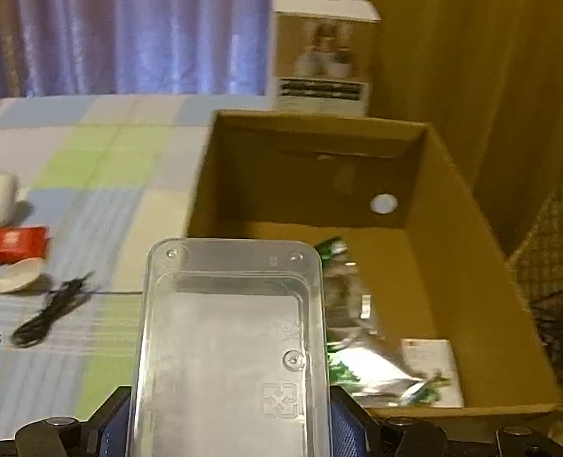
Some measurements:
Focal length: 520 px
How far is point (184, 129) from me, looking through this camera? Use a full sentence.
In this image, the depth of point (184, 129) is roughly 73.9 centimeters.
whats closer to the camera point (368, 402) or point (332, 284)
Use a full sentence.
When point (368, 402) and point (332, 284) are compared by distance to the camera, the closer is point (368, 402).
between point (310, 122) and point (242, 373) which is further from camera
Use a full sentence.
When point (310, 122) and point (242, 373) are compared by camera distance, the farther is point (310, 122).
